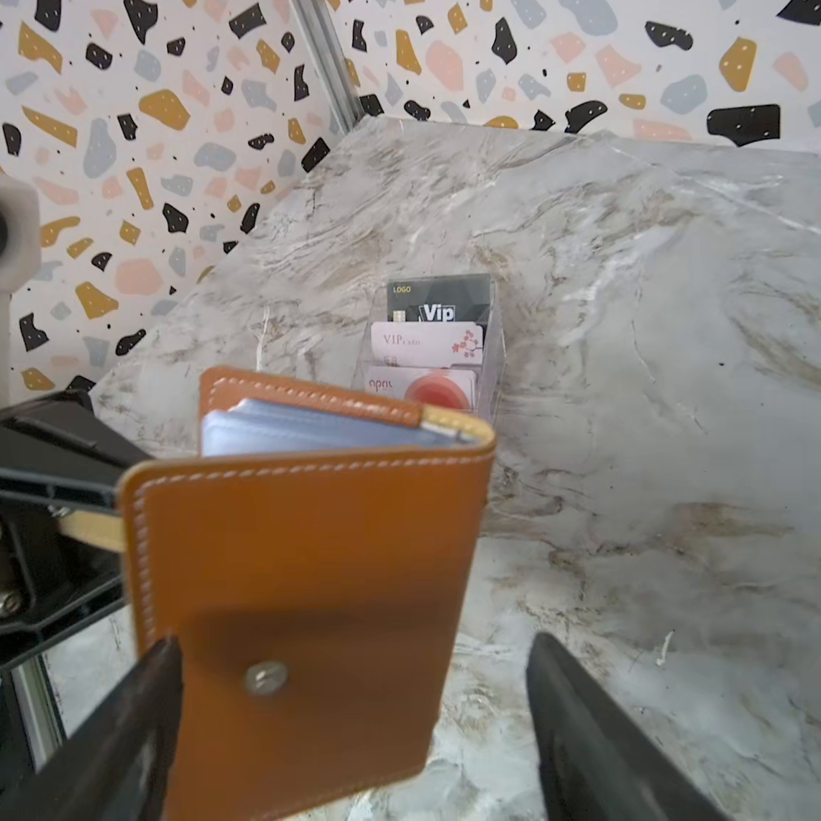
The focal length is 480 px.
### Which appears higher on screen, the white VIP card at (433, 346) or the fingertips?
The white VIP card at (433, 346) is higher in the frame.

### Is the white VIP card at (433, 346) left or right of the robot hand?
That's right.

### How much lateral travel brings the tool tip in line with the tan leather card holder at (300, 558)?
Estimate: 0.4 in left.

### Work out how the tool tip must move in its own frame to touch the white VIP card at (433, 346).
It's 2.5 in right, 2.1 in down and 11.0 in forward in the gripper's frame.

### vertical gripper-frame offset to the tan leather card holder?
0.3 in up in the tool frame.

